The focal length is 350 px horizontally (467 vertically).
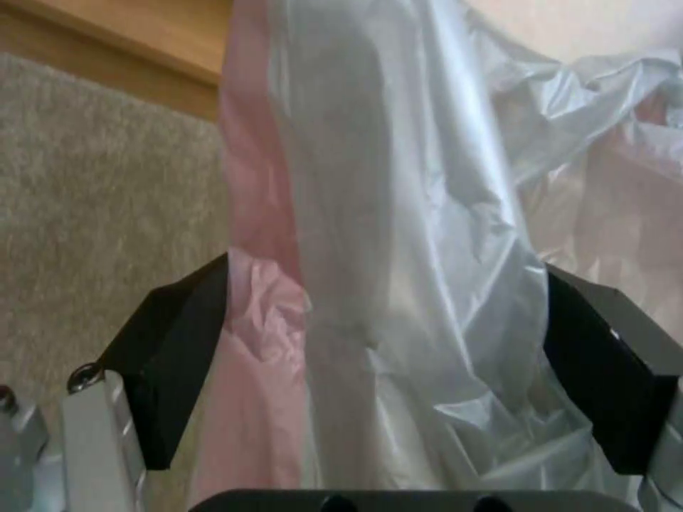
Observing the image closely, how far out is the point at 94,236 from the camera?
0.324 metres

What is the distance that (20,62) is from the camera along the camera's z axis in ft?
1.131

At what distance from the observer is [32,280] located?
0.966ft

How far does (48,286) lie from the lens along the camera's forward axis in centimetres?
29.8

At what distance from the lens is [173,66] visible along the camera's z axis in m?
0.358

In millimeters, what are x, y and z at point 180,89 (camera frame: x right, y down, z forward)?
(-178, -136, 380)

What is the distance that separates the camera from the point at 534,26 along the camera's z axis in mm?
700

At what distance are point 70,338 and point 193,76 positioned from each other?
222mm

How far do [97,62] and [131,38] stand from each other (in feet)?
0.160

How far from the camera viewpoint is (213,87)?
15.09 inches

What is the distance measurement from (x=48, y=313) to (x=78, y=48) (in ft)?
0.653

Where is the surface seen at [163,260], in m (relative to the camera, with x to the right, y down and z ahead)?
(-0.177, 0.004, 0.342)

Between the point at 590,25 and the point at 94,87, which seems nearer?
the point at 94,87

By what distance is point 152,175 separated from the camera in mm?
364

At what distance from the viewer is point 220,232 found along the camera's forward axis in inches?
14.77

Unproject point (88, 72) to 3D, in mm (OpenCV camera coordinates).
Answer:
(-266, -144, 361)

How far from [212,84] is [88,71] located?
12.5 cm

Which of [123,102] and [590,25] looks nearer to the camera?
[123,102]

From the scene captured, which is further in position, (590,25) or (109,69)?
(590,25)

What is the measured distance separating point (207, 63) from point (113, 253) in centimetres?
17.2

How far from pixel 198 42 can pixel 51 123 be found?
0.155m
